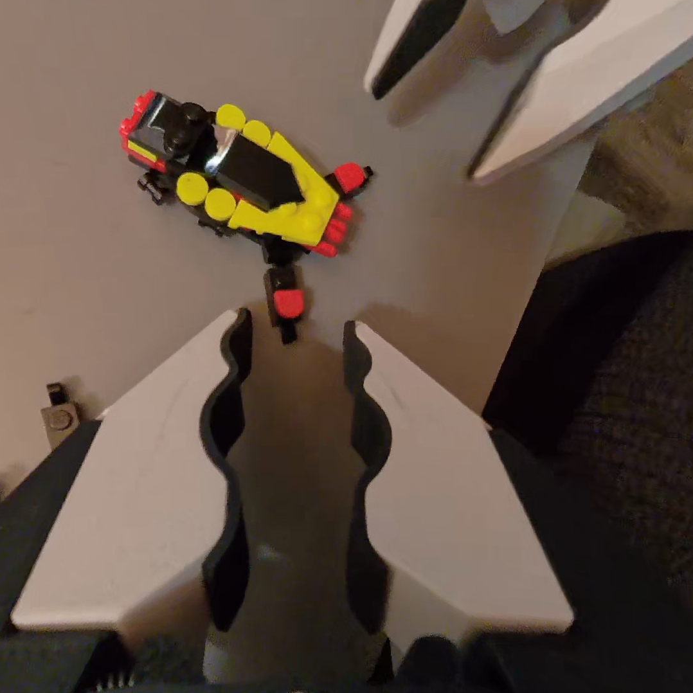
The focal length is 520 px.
true distance the spot at pixel x=565, y=155 to the spot at pixel x=516, y=558 (cm): 18.8
camera-to-spot at pixel x=625, y=27 distance (cm): 11.4
camera-nearest of the spot at pixel x=565, y=155 and the spot at pixel x=508, y=551: spot at pixel x=508, y=551
Euclidean distance the spot at pixel x=285, y=411 to the spot at pixel x=508, y=551 (cm): 9.0
distance from camera to the spot at pixel x=686, y=315 (cm): 17.1
